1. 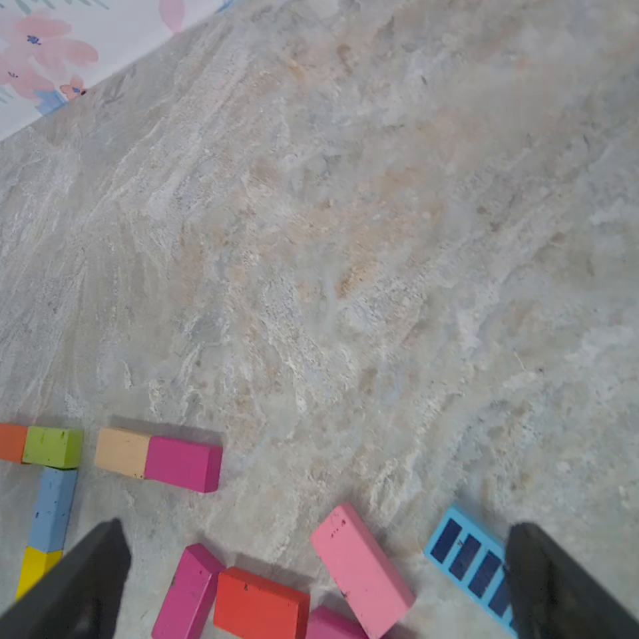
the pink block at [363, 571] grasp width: 33 millimetres
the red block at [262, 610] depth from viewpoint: 276 millimetres
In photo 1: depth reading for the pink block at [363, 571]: 254 millimetres
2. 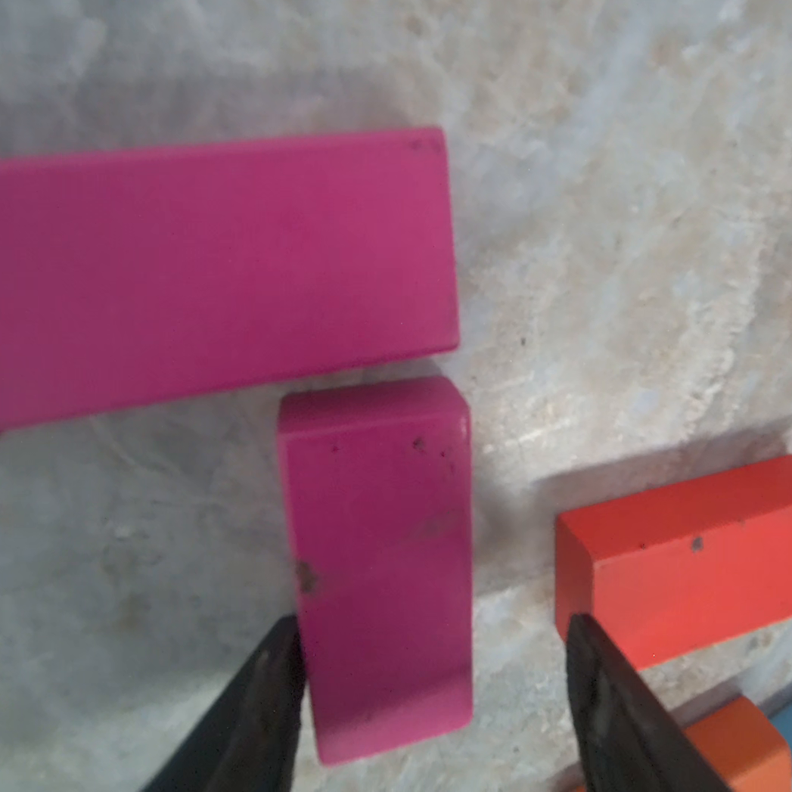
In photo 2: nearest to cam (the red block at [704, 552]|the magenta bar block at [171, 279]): the magenta bar block
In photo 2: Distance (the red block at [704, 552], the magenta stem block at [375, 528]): 65 millimetres
